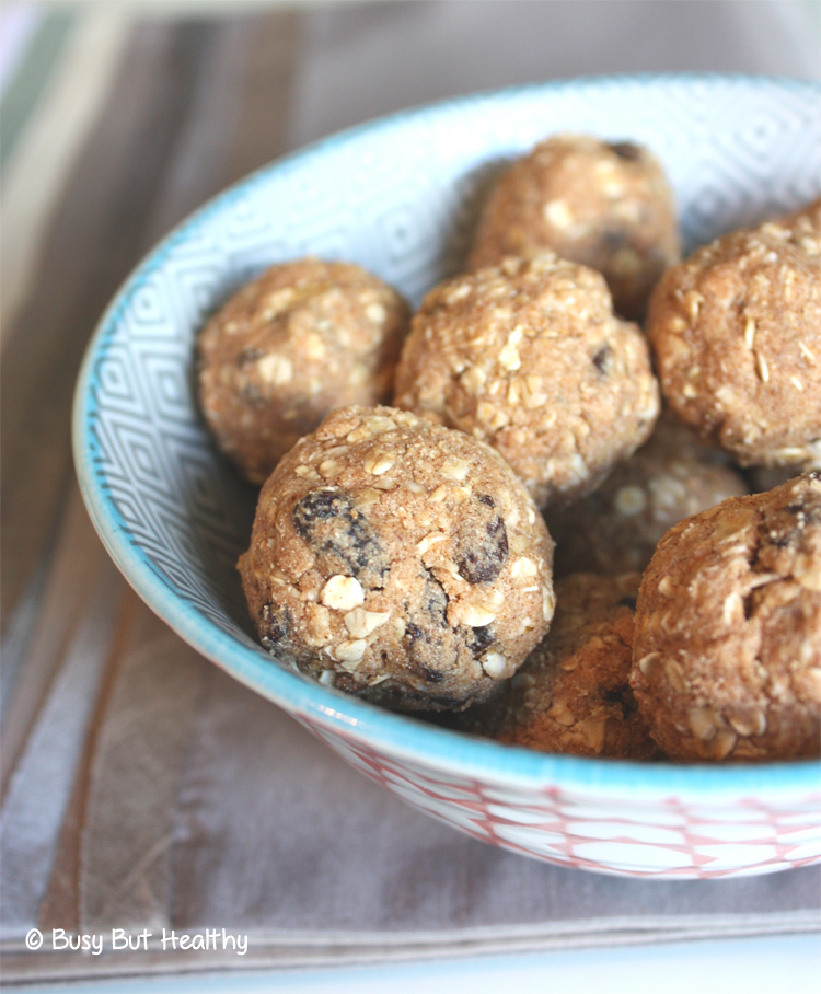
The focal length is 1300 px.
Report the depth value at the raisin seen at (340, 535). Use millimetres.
155 mm
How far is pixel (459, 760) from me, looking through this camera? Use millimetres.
131 mm
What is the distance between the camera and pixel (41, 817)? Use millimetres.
191 mm
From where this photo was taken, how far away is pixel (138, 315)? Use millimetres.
192 mm
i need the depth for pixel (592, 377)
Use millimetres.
175 mm
